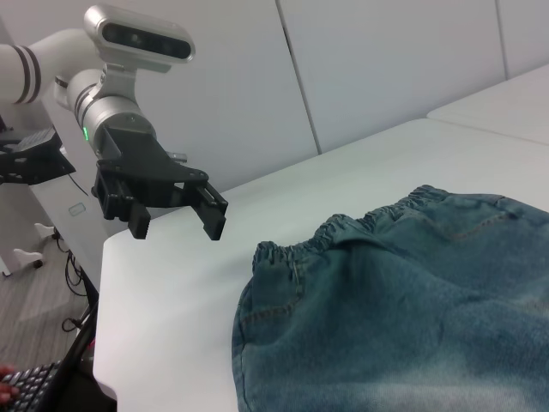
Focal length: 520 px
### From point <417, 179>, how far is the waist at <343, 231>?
173 millimetres.

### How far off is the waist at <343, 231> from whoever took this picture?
573 millimetres.

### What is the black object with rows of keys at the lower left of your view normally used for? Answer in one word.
Typing

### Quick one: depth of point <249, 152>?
884 millimetres.

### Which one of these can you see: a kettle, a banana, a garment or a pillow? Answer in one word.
Garment

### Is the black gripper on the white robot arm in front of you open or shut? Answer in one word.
Open

